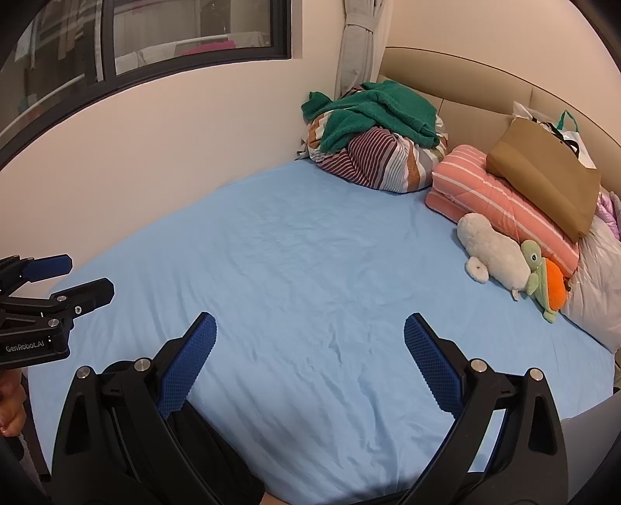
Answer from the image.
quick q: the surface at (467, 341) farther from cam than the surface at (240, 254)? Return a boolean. False
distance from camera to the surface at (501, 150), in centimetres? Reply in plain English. From where the picture was taken, the surface at (501, 150) is about 51.5 cm away.
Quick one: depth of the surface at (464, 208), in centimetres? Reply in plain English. As far as I can tell, the surface at (464, 208) is 63.8 cm from the camera.
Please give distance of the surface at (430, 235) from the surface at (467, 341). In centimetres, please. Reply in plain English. The estimated distance from the surface at (467, 341) to the surface at (430, 235) is 35.4 cm.
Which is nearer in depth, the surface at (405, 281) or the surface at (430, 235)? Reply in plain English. From the camera's viewpoint, the closer of the surface at (405, 281) and the surface at (430, 235) is the surface at (405, 281).
